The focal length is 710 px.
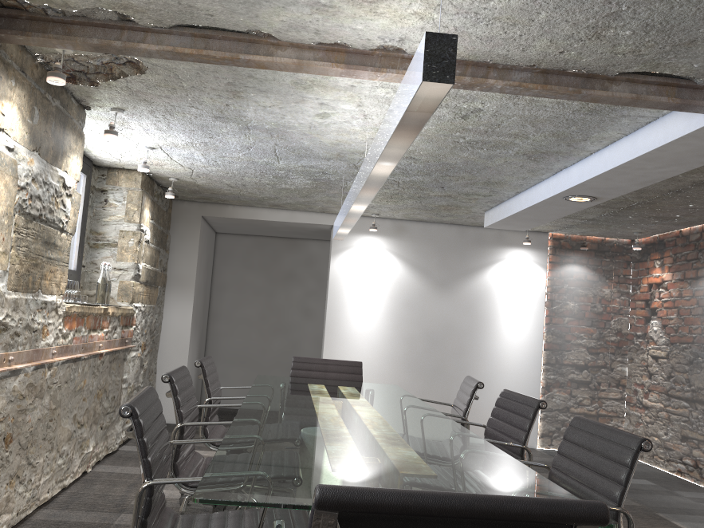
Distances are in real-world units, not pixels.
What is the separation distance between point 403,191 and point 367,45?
9.50 ft

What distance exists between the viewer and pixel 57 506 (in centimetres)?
373

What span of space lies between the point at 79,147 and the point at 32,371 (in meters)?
1.24

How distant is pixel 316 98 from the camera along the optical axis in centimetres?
341

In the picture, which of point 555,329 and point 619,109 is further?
point 555,329

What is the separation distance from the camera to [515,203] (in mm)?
5399

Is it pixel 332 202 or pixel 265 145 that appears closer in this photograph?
pixel 265 145

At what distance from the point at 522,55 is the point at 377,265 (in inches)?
173

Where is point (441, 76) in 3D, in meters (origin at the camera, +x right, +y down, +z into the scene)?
(0.20, -0.41, 1.55)

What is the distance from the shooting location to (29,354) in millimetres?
3244

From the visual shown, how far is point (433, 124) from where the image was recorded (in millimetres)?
3680

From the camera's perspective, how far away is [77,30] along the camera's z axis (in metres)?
2.69

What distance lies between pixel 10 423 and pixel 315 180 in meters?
2.92

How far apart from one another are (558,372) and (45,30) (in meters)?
5.36

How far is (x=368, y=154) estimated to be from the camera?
8.67ft

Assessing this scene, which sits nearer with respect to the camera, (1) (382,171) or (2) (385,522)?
(2) (385,522)

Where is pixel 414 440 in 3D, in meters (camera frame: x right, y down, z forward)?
(0.21, 0.60, 2.41)

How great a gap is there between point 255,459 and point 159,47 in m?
1.63

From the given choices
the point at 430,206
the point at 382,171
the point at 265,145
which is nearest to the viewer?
the point at 382,171

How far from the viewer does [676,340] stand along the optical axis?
15.3ft

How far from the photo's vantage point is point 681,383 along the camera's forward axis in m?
4.58

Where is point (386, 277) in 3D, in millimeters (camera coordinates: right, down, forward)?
(338, 130, 6995)

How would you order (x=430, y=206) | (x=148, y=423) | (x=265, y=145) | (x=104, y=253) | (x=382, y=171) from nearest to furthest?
1. (x=148, y=423)
2. (x=382, y=171)
3. (x=265, y=145)
4. (x=104, y=253)
5. (x=430, y=206)
